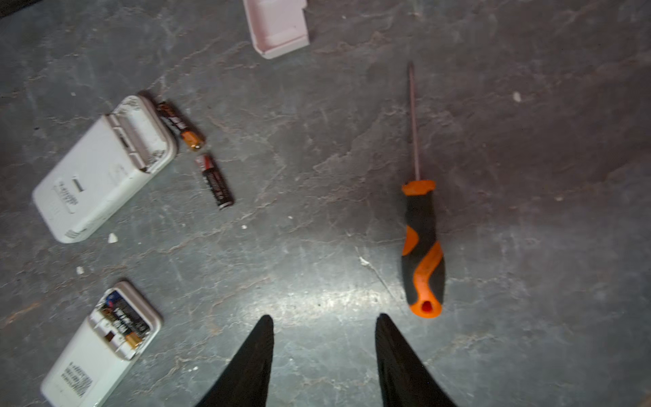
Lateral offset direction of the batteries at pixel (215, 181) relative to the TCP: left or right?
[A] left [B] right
A

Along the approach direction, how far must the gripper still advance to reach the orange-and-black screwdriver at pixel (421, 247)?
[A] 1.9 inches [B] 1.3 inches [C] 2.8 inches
A

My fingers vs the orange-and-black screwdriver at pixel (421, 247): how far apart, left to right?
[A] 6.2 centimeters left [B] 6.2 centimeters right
B

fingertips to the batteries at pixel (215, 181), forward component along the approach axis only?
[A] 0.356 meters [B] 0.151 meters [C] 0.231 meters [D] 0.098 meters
D

